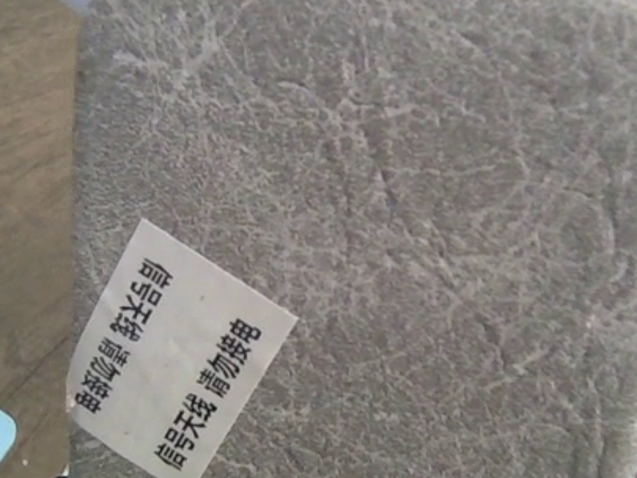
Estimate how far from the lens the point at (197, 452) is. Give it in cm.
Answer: 7.0 cm
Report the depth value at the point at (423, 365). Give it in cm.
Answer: 6.2 cm
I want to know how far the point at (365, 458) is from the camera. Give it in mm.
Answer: 65 mm
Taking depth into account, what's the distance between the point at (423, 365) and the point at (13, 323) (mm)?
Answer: 350 mm
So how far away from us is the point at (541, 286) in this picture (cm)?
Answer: 5.9 cm
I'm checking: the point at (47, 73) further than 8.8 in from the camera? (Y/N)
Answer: Y
